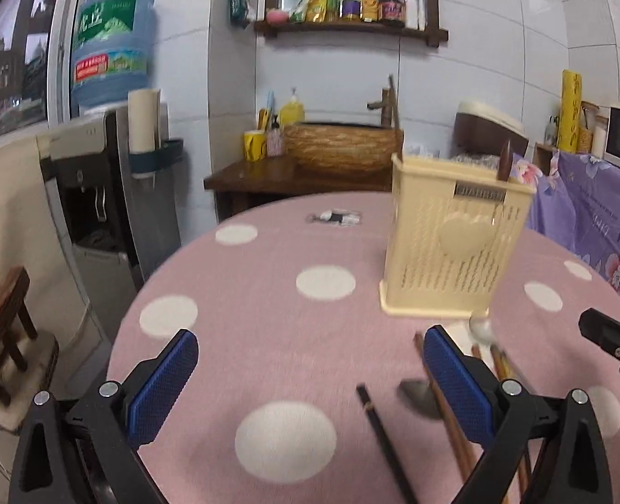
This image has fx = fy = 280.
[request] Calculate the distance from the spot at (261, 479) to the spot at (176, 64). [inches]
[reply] 38.6 inches.
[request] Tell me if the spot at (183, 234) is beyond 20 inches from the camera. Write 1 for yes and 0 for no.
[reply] 1
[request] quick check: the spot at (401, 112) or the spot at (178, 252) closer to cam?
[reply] The spot at (178, 252).
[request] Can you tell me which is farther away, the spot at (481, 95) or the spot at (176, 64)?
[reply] The spot at (481, 95).
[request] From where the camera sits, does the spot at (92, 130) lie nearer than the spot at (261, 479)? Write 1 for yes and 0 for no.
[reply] 0
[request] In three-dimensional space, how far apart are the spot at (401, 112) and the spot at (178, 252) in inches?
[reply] 39.2 inches.
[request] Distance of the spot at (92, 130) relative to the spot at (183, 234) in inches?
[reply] 20.6 inches.
